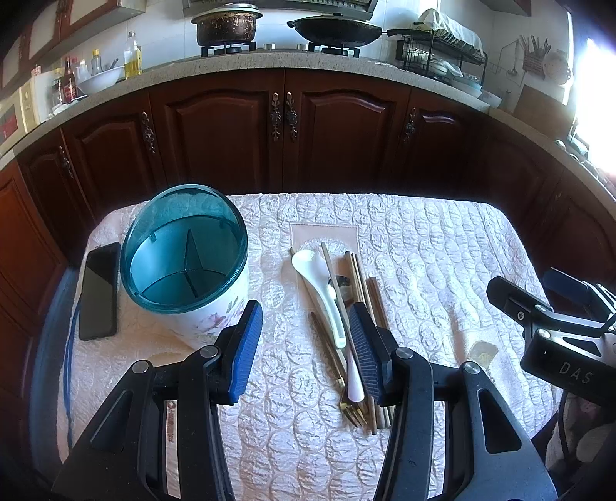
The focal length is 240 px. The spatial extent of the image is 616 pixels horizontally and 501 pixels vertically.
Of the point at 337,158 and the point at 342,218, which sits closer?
the point at 342,218

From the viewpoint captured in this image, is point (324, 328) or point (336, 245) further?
point (336, 245)

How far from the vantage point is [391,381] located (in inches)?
2.68

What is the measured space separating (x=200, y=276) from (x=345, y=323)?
0.543ft

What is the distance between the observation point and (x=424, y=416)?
0.047 meters

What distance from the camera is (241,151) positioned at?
0.663m

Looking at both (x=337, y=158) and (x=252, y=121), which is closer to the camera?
(x=252, y=121)

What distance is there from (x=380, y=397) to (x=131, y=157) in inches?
33.57

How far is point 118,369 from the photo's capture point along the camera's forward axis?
0.627 feet

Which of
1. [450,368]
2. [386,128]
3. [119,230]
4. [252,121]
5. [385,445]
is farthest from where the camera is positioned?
[386,128]

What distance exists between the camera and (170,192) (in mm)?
201

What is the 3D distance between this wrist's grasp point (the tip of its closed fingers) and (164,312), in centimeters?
10.3

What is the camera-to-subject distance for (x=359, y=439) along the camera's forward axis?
17.5cm

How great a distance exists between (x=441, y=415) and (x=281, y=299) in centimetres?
24.1

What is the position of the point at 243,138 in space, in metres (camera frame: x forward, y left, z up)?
(0.633, 0.183, 0.339)

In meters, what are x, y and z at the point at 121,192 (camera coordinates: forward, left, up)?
(0.645, 0.657, 0.216)

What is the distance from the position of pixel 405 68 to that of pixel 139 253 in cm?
140.5

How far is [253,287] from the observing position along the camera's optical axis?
299 mm

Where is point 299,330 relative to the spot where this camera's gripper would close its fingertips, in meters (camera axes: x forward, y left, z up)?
(0.130, 0.005, -0.054)

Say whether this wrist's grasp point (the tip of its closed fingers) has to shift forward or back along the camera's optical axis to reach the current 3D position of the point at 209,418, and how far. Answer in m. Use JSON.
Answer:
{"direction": "back", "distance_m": 0.082}

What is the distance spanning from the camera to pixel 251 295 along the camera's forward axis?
0.953ft

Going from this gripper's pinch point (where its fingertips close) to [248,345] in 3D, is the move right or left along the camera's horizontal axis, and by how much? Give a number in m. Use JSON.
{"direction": "left", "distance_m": 0.023}

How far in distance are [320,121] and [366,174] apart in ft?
0.850

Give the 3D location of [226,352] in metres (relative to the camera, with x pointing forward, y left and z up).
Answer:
(0.080, 0.029, -0.037)

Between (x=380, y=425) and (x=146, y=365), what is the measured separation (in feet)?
0.722

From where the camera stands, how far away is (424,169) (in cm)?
79.3

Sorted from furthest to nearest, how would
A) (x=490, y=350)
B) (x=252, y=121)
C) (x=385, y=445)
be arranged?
(x=252, y=121)
(x=490, y=350)
(x=385, y=445)
